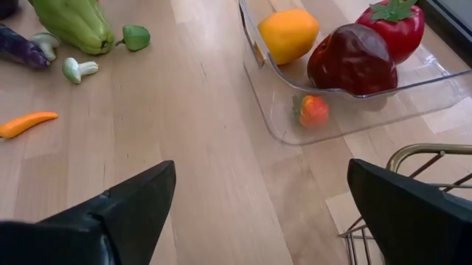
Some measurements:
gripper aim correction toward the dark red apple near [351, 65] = right by 3.7 inches; up by 1.4 inches
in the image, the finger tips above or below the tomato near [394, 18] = below
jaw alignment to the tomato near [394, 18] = right by 5.9 inches; up by 3.1 inches
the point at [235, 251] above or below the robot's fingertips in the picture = below
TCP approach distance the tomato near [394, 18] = 6.7 inches
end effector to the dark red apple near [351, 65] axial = 4.9 inches
